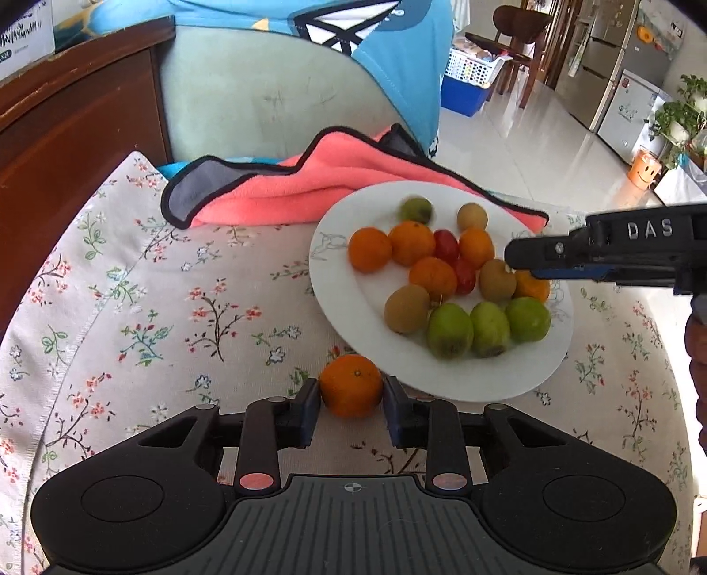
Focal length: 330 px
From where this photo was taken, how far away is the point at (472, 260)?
Around 22.7 centimeters.
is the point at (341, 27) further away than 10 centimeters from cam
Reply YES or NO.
YES
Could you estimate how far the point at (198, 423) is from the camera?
It's roughly 8.4 centimeters from the lens.
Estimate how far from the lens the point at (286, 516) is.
I'd say 5.0 centimeters.
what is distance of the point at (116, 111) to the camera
20.9 centimeters or so.
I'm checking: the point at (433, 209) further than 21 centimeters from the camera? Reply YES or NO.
YES
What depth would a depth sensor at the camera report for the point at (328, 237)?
That's 23.2 centimeters.
